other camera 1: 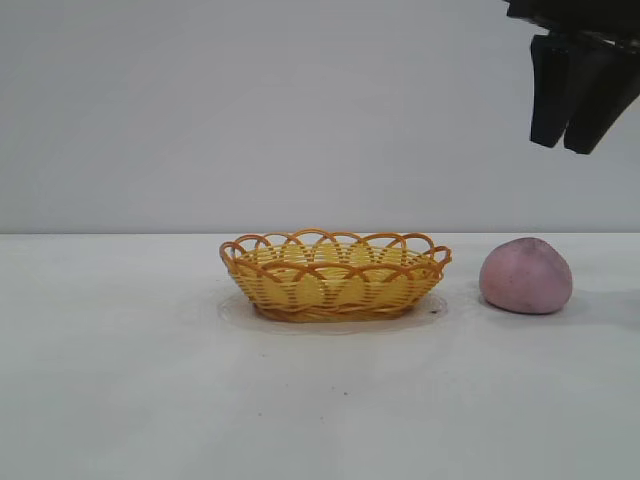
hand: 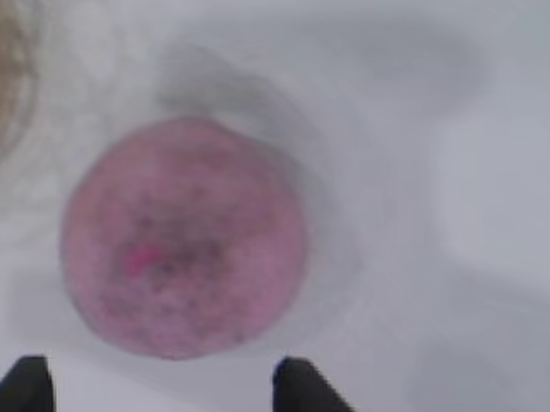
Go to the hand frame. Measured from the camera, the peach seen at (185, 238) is 19.0 cm away.
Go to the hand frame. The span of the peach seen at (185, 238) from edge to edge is 6.1 cm.
